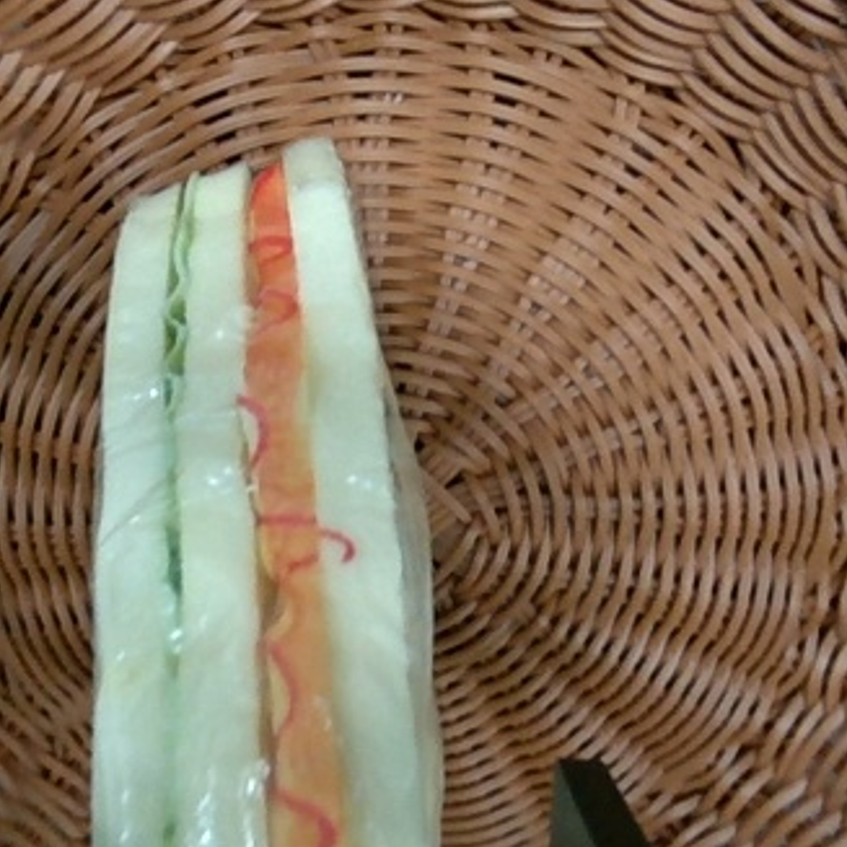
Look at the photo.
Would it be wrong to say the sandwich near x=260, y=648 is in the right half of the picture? yes
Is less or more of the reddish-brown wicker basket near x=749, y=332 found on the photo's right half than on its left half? more
